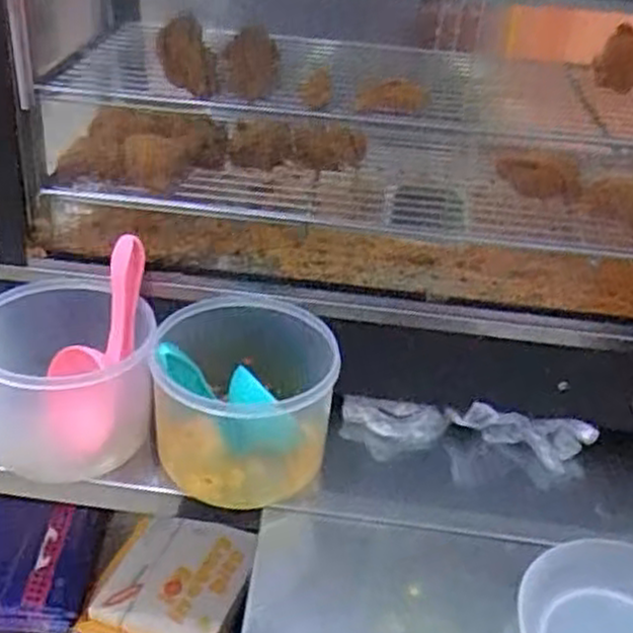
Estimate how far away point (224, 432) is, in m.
0.665
